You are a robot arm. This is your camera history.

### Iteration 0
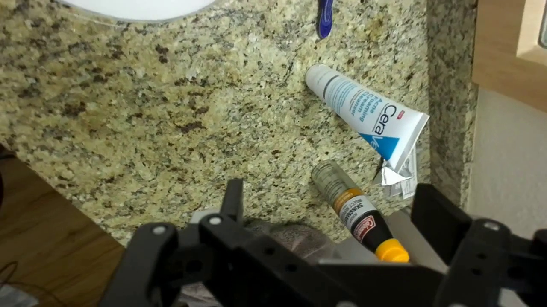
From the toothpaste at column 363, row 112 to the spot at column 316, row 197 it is 272 mm.
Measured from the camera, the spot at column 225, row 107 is 412 mm away.

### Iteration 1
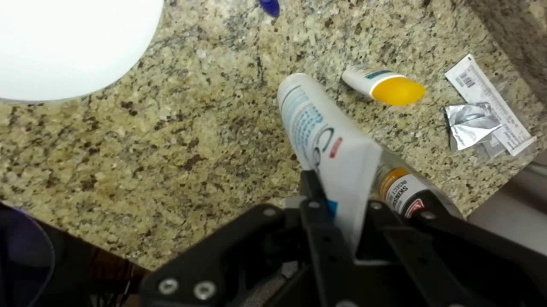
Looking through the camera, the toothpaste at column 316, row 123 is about 158 mm away.
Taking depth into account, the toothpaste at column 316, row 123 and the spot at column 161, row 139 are 275 mm apart.
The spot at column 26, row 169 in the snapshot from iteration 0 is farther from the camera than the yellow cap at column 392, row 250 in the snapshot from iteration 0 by 840 mm.
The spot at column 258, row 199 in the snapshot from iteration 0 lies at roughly 520 mm from the camera.
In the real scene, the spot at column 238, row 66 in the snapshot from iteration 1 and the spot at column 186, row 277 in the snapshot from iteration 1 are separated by 303 mm, point to point.
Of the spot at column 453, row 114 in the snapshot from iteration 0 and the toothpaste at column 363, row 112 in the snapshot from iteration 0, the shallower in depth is the toothpaste at column 363, row 112 in the snapshot from iteration 0.
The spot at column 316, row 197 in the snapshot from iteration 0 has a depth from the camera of 565 mm.
